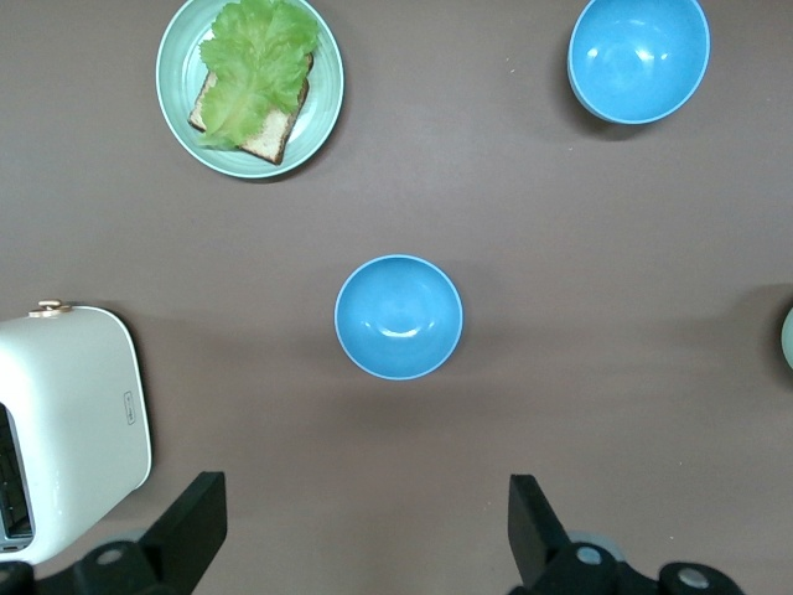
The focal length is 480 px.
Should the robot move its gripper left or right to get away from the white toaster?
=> right
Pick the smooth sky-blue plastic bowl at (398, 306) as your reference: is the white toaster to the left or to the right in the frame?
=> left
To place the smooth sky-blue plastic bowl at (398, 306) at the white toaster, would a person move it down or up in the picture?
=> down
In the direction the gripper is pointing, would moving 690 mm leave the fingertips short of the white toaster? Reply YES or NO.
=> NO
